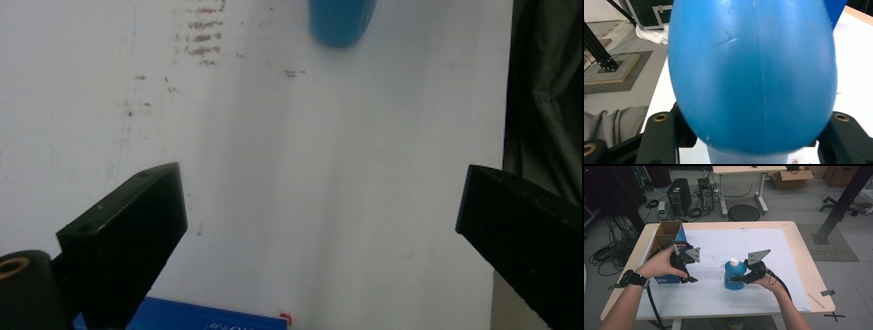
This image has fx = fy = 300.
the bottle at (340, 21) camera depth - 0.196 m
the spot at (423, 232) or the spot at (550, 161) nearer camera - the spot at (423, 232)
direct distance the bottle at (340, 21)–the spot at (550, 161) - 0.291 m
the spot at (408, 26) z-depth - 0.230 m
